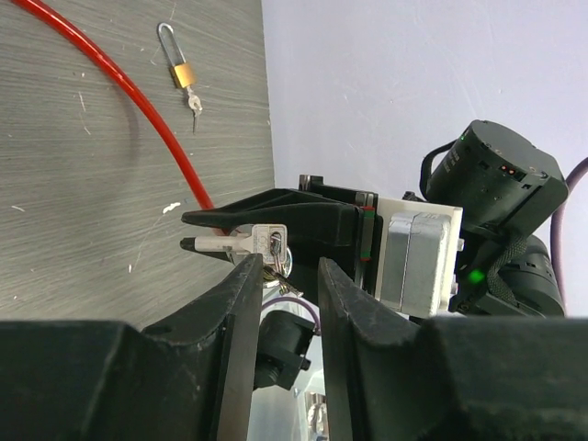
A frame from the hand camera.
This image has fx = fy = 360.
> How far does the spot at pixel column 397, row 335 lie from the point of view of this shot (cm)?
7.0 cm
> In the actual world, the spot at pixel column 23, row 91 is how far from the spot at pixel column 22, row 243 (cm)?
12.2 cm
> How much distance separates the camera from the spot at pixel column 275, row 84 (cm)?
67.7 cm
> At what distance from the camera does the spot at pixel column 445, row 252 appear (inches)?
5.7 in
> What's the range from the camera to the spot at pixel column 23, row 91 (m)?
0.287 m
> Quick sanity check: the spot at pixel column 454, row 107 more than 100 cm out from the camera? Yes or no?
No
